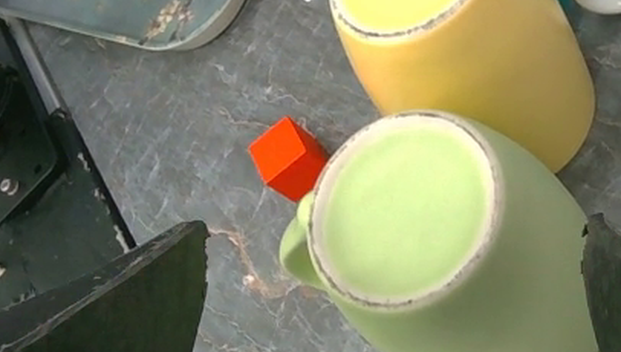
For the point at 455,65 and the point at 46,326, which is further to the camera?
the point at 455,65

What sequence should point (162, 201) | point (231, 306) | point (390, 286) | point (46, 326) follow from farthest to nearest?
point (162, 201), point (231, 306), point (390, 286), point (46, 326)

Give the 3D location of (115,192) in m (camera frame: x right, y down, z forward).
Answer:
(-0.110, 0.009, 0.400)

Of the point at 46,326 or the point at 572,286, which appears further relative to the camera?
the point at 572,286

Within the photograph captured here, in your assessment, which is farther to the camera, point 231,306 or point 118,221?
point 118,221

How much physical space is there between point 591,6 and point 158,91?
0.852 feet

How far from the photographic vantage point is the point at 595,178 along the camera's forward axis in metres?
0.249

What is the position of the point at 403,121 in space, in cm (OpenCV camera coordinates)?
(2.6, -1.5, 18.3)

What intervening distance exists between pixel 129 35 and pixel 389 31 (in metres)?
0.292

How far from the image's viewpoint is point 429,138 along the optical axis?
17.6 centimetres

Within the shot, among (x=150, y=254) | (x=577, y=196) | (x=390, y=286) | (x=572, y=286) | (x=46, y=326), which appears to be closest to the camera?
(x=46, y=326)

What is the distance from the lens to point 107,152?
418mm

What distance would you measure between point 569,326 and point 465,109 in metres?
0.077

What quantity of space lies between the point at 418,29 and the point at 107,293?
12.4 centimetres

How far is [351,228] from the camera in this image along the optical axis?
17.9 centimetres

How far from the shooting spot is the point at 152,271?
12.0cm

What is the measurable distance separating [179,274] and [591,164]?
0.182 meters

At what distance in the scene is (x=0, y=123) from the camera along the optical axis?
1.529ft

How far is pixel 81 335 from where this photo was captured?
0.317 ft

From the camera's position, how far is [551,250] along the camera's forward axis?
177 millimetres

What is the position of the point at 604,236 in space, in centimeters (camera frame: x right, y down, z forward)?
(5.9, 1.2, 12.7)

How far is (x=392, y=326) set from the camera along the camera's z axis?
169 millimetres

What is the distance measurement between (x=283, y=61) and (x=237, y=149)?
54mm
